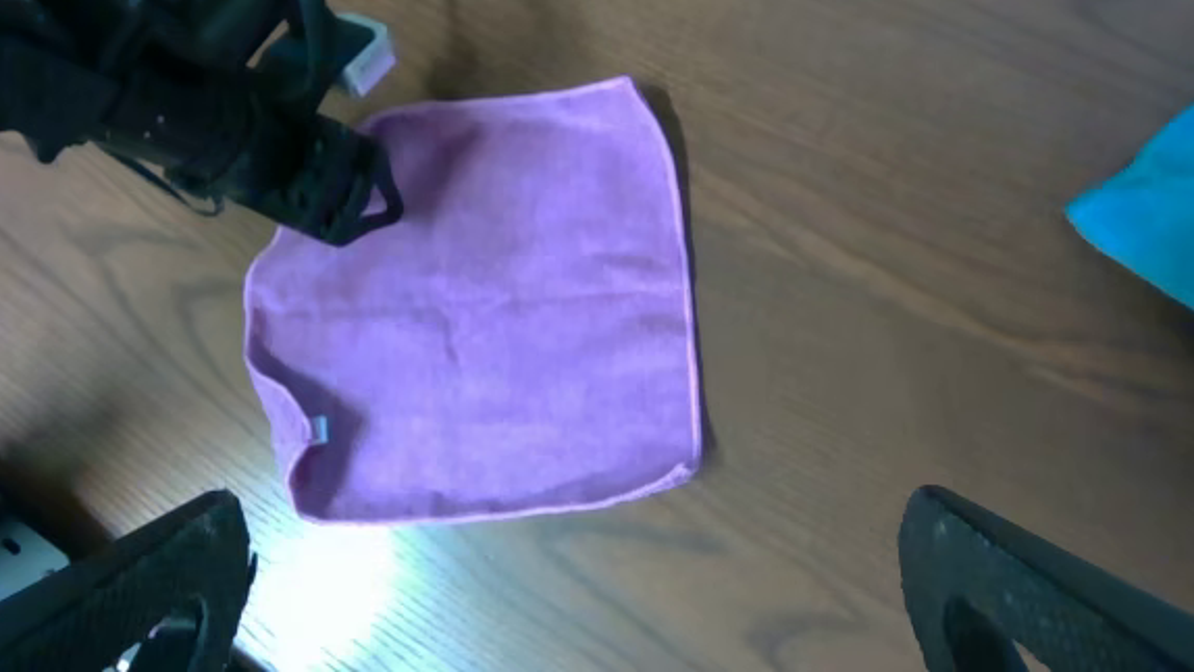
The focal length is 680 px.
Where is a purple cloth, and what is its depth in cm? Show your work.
Location: (471, 346)
Edge pixels: (246, 338), (688, 283)
Apparent size = √((688 - 246)² + (338 - 283)²) = 445 px
Real size ≈ 30.4 cm
Distance from the camera = focal length · real size / apparent size = 680 · 30.4 / 445 = 46.5 cm
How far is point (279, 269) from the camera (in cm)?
47.6
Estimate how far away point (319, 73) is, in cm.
36.5
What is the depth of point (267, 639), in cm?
41.6
